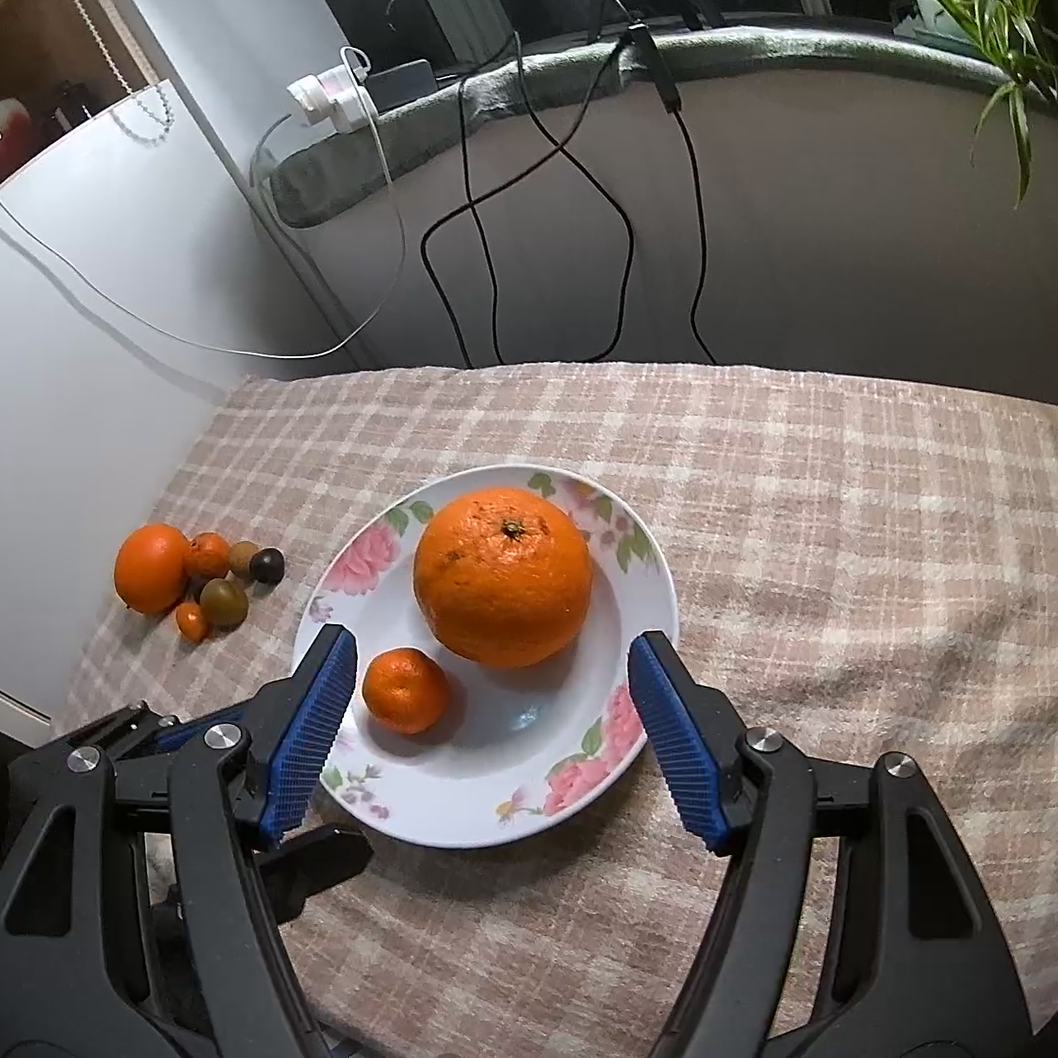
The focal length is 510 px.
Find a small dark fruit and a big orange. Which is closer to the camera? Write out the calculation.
Small dark fruit: pixel (266, 564), depth ~ 31.0 cm
Big orange: pixel (505, 571), depth ~ 17.8 cm
Compare the depths: 17.8 < 31.0
Closer: big orange
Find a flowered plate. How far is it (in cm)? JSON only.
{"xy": [527, 747], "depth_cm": 18.7}
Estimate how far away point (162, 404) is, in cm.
46.1
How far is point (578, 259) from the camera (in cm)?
40.2
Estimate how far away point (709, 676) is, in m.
0.183
